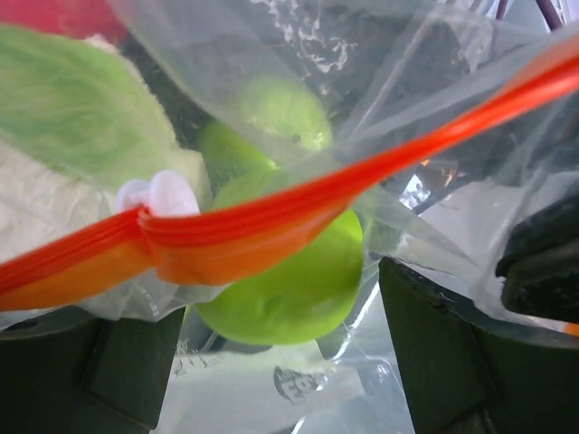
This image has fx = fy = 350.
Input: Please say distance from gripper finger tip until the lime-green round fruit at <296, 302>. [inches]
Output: 0.9
